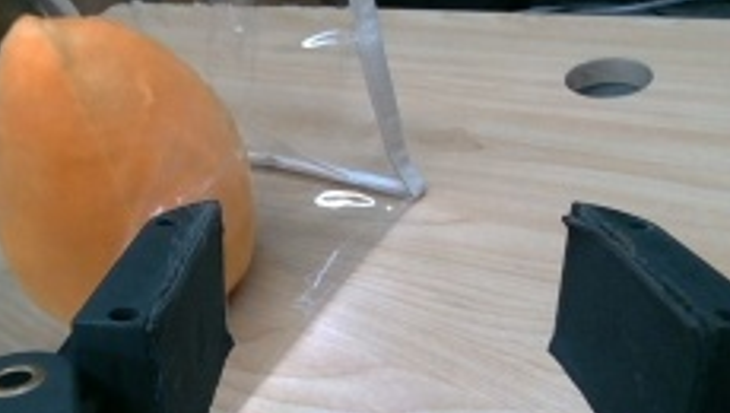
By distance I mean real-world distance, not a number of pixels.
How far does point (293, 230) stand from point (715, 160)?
21.2 cm

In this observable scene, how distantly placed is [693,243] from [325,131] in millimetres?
225

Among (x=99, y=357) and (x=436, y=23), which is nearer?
(x=99, y=357)

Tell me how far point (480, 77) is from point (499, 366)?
9.28 inches

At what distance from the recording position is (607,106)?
1.302 feet

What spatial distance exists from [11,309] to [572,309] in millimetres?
337

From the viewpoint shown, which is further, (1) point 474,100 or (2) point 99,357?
(1) point 474,100

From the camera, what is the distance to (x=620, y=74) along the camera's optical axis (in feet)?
1.447

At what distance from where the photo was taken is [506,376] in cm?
26.4

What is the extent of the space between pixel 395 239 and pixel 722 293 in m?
0.264

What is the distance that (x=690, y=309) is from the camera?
0.249 feet

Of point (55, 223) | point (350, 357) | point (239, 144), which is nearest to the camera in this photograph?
point (55, 223)

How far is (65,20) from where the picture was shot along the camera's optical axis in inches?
10.68

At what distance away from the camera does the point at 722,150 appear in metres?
0.347

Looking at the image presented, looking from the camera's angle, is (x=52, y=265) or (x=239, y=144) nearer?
(x=52, y=265)

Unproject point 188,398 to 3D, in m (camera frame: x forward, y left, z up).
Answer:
(0.083, 0.022, -0.024)

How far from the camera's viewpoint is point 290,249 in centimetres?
35.0

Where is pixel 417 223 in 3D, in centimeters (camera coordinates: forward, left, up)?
(34.6, -2.6, -0.9)

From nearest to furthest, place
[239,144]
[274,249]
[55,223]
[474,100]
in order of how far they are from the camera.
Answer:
[55,223] < [239,144] < [274,249] < [474,100]

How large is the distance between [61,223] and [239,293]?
0.102 meters

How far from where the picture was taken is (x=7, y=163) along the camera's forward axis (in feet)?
0.821

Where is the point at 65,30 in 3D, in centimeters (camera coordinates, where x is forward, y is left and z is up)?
(26.4, 11.6, 6.8)

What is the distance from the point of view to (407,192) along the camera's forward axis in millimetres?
362
